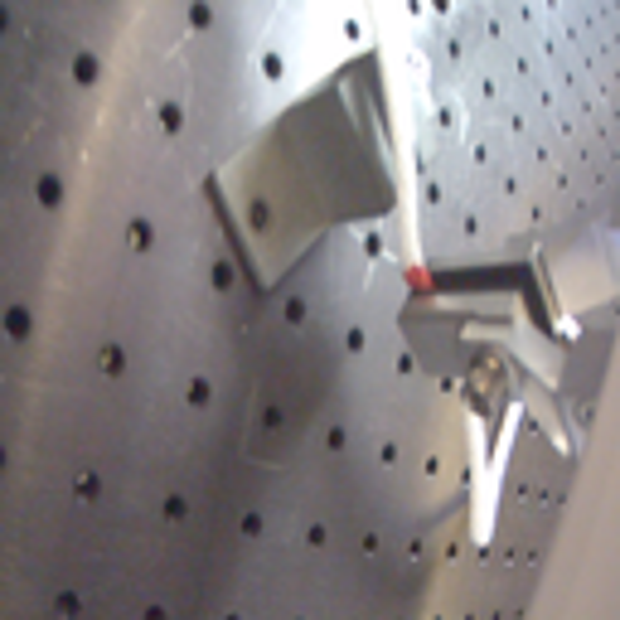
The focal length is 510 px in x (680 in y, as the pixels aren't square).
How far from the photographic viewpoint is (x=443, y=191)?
7.37 inches

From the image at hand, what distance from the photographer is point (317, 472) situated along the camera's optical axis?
6.13 inches

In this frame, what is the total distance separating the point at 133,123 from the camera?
0.12m

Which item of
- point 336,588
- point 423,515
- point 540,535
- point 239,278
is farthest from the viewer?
point 540,535

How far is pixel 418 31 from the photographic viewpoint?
17.8cm

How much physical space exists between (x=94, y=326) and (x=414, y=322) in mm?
79

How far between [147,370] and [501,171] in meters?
0.16

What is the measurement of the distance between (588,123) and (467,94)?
12.6 cm

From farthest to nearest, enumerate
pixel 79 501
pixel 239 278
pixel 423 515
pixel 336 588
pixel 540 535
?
pixel 540 535 → pixel 423 515 → pixel 336 588 → pixel 239 278 → pixel 79 501

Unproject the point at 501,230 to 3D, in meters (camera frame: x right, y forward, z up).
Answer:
(0.081, 0.211, 0.027)

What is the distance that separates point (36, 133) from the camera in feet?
0.34

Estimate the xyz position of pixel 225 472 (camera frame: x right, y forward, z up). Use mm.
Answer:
(-25, 137, -33)

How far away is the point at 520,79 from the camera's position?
0.22 meters

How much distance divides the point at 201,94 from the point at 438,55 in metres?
0.10

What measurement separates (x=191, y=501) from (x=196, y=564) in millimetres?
14

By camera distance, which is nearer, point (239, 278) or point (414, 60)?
point (239, 278)

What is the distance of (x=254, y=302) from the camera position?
0.463 ft

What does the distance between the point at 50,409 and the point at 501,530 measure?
19.6 cm

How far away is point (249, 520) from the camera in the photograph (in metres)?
0.15

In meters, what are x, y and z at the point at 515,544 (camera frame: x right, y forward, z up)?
(0.100, 0.229, -0.086)

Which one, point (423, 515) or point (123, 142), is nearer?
point (123, 142)

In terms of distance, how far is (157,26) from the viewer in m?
0.12

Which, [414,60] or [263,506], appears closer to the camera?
[263,506]
